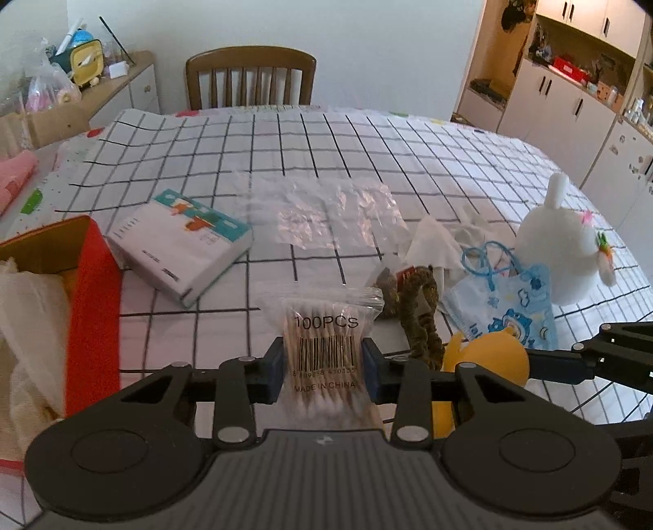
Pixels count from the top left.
What's the length of the vector from the spot at pixel 169,383 to the spot at pixel 356,175?
A. 16.2 cm B. 62.3 cm C. 31.8 cm D. 8.3 cm
C
What's the length of the vector from the spot at pixel 398,350 to the spot at pixel 384,58?
A. 61.1 cm B. 31.3 cm C. 119.2 cm
C
What's the length of the vector from the spot at pixel 423,384 to the spot at pixel 443,226?
A. 10.4 cm B. 49.4 cm C. 4.8 cm D. 22.7 cm
D
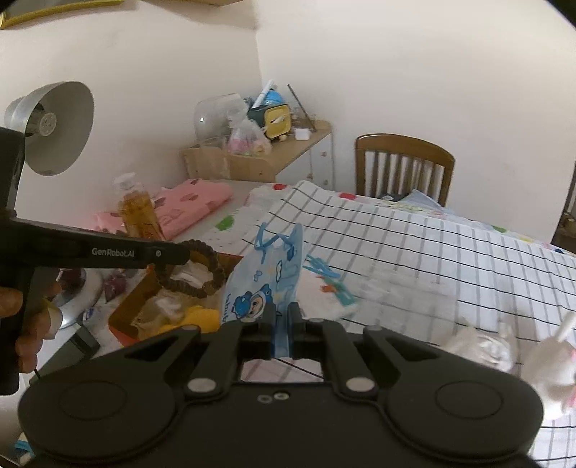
What's the length of the vector from the spot at pixel 395,29 to the spot at pixel 453,185?
A. 617.8 cm B. 75.0 cm C. 151.5 cm D. 305.9 cm
B
What's the length of the vector from the spot at pixel 64,149 to the spot at pixel 257,212?
A. 43.0 cm B. 22.5 cm C. 82.4 cm D. 11.7 cm
A
What's the length of the vector from the spot at pixel 152,68 to the spot at pixel 404,225?
A. 84.0 cm B. 22.2 cm C. 163.4 cm D. 43.1 cm
A
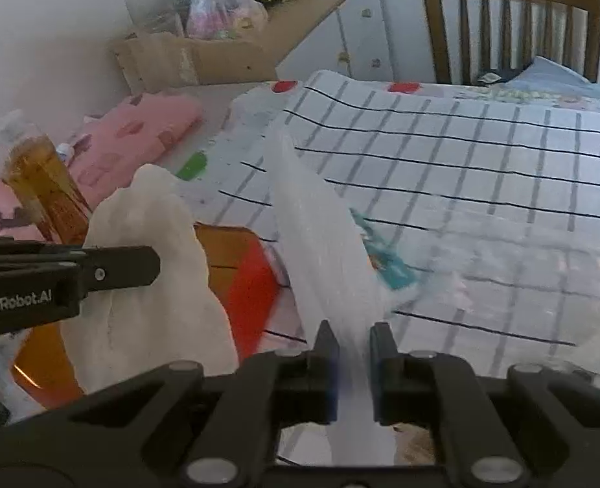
What's the length of the vector from the spot at pixel 363,283 to the spot at pixel 37,204?
A. 29.7 cm B. 43.6 cm C. 63.9 cm
B
What's the length of the vector from the spot at pixel 491,41 to the spot at pixel 79,45?
A. 166.1 cm B. 95.0 cm
B
What's the length of the vector from the spot at pixel 414,185 to the spot at pixel 470,7?
A. 82.2 cm B. 54.6 cm C. 24.1 cm D. 36.3 cm
A
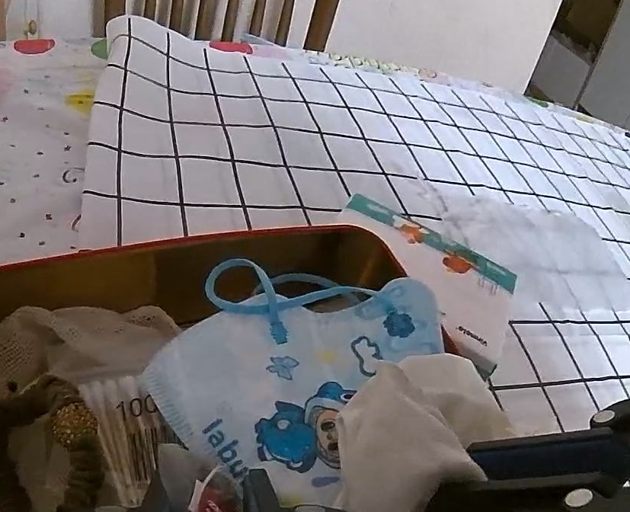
What's the length of the vector from the spot at pixel 115,133 to the spot at pixel 317,23?
A. 80.0 cm B. 46.1 cm
A
What's the length of the vector from the spot at pixel 340,25 to the spot at pixel 235,161?
A. 70.4 cm B. 50.1 cm C. 99.0 cm
C
What's the length of the vector from the spot at pixel 436,259 to the spot at pixel 36,291?
A. 10.0 cm B. 2.1 cm C. 4.6 cm D. 21.6 cm
D
